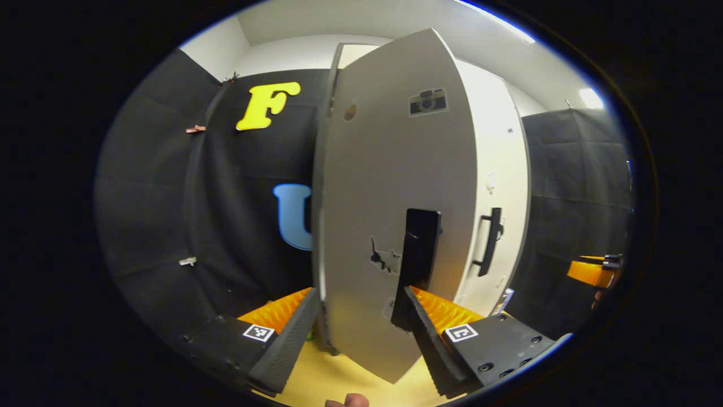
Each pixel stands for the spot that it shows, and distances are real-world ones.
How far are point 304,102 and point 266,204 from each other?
60.1 cm

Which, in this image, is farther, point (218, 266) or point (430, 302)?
point (218, 266)

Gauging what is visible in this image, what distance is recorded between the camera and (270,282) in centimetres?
74.7

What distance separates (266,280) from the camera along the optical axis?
2.429 feet

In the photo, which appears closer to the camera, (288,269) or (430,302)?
(430,302)

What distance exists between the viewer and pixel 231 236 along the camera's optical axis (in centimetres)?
68.7

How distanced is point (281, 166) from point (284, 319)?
0.77m

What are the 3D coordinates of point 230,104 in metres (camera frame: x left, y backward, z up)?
(0.712, -0.646, 0.629)

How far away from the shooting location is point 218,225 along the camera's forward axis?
66.9 centimetres

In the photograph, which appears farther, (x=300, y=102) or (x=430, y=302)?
(x=300, y=102)

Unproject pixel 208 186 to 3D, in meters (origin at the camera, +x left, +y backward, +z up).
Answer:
(0.739, -0.642, 0.104)

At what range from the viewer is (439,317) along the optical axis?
0.293ft

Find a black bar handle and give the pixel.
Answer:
(492, 239)

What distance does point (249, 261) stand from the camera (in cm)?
71.7

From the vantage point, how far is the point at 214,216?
66.2cm

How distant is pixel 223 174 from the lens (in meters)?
0.66

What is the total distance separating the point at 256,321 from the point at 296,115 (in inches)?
35.85

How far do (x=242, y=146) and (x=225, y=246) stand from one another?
1.816 ft
